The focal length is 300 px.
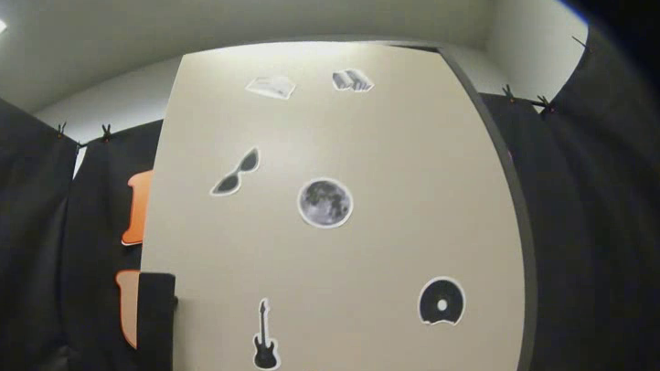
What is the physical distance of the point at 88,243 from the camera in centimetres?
63.5

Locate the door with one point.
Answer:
(354,275)

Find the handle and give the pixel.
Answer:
[156, 320]

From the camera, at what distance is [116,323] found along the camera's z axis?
1.758ft

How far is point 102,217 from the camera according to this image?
0.691 metres

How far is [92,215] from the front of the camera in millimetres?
683

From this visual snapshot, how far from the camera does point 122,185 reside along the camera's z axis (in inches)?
29.56
